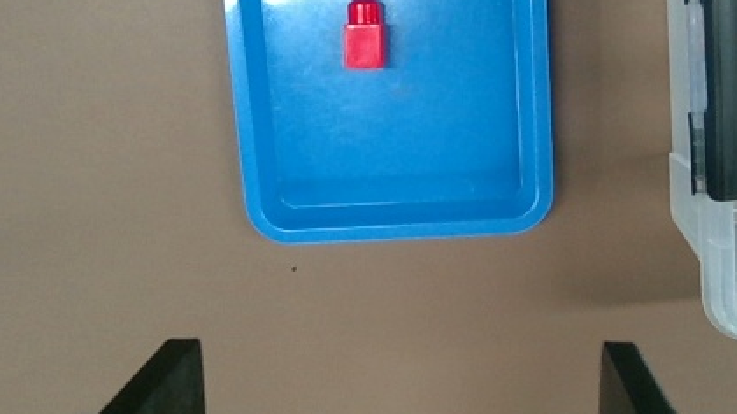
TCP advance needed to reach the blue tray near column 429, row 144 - 0.438 m
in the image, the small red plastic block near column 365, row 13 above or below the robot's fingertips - above
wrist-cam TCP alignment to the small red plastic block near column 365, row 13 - 0.055 m to the left, 0.119 m up
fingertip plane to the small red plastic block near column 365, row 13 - 0.409 m
